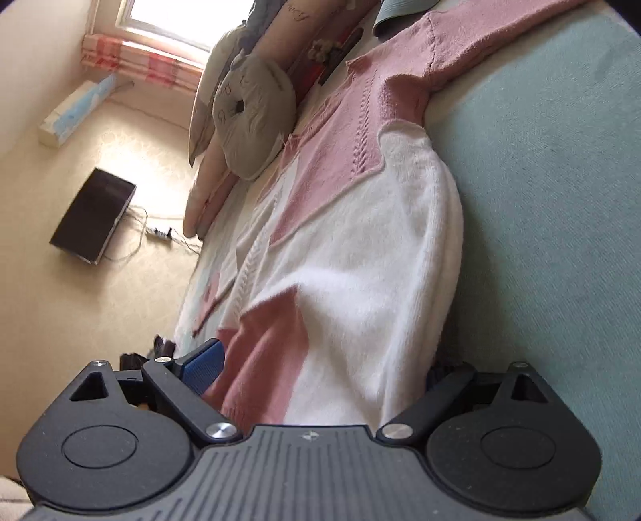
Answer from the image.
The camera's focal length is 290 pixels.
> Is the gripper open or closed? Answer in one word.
Open
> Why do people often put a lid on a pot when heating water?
A lid keeps the heat in, so the water boils faster.
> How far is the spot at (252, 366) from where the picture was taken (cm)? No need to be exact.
27
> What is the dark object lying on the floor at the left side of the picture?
It is a flat black rectangular object that looks like a screen or a closed laptop.
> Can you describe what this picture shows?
A gripper is in front of a pink and white knitted garment laid out on a pale green surface, with cushions, a window and a dark flat object on the floor in the background.
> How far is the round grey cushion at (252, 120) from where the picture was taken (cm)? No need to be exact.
64
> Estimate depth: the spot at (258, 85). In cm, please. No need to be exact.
61
